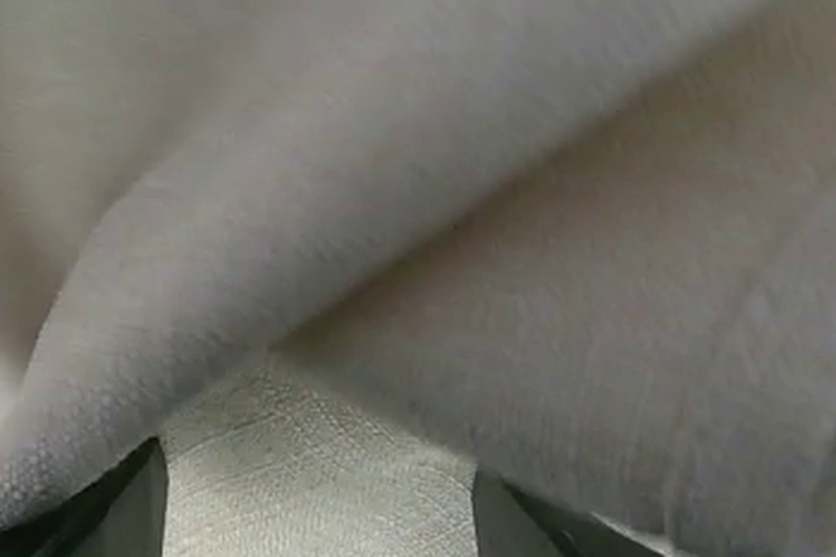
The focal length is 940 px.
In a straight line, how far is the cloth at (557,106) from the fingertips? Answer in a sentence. I'd put it at 6.8 centimeters.
